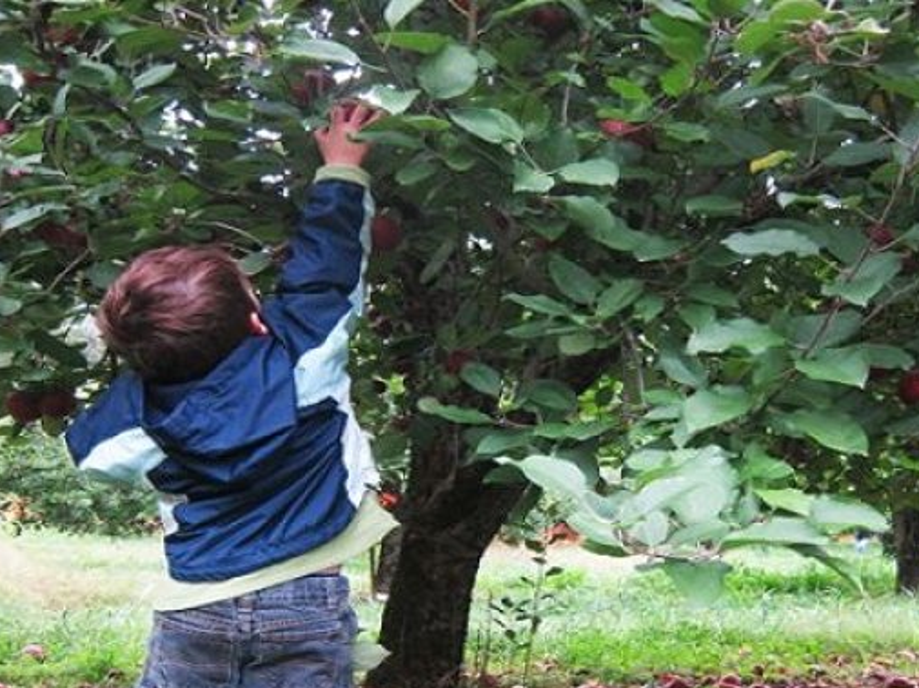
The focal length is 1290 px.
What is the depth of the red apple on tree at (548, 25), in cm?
207.0
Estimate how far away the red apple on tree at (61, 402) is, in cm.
266.6
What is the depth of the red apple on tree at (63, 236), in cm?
228.7
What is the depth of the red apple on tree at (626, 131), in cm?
189.5
